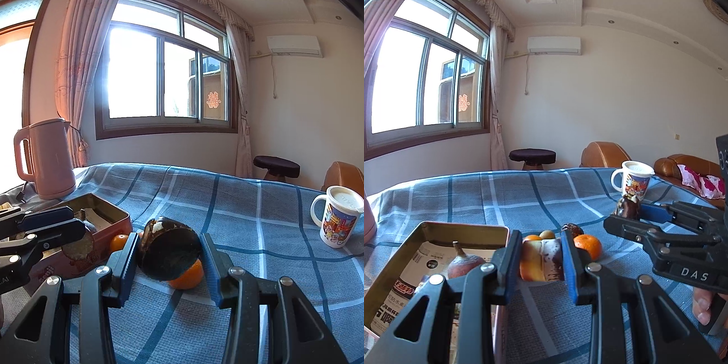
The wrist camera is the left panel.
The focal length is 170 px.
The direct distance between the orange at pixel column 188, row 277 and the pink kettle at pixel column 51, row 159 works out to 46 cm.
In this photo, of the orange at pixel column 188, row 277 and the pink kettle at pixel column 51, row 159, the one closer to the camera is the orange.
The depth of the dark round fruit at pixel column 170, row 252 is 9 cm.
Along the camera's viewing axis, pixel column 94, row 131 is 107 cm out.
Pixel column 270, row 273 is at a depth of 19 cm.
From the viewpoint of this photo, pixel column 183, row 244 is 10 cm away.
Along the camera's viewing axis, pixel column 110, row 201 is 39 cm out.
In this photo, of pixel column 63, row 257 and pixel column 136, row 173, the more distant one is pixel column 136, row 173.
